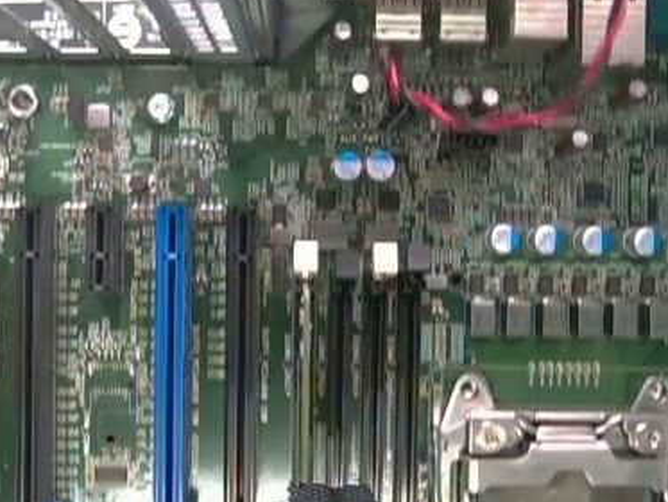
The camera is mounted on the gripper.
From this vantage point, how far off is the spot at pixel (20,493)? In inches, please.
Somewhere near 8.1 in.

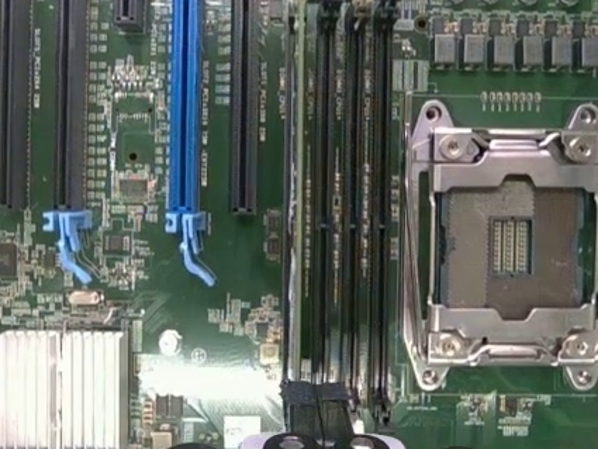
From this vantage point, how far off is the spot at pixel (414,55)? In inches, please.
Somewhere near 7.8 in.

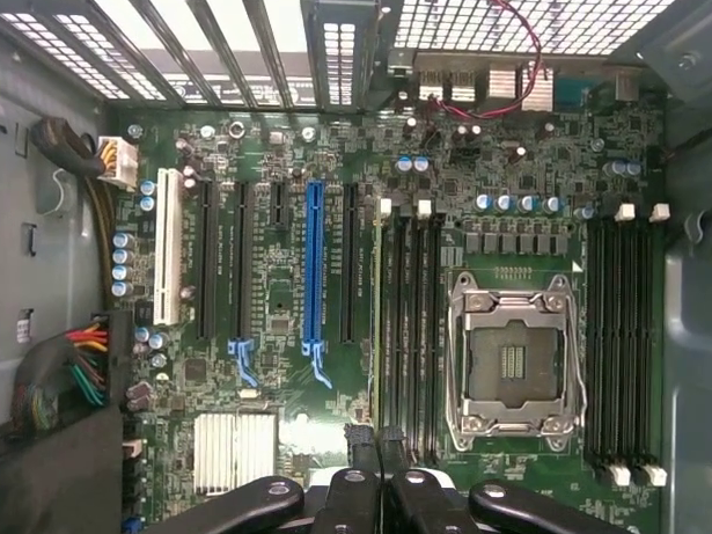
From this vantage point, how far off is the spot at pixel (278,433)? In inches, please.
Somewhere near 10.3 in.

